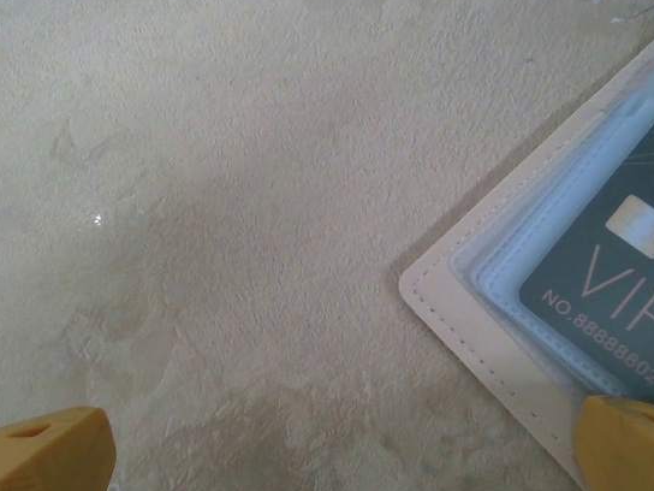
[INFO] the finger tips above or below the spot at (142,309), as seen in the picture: below
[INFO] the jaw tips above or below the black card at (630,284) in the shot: below
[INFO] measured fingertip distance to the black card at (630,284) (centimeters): 6.4
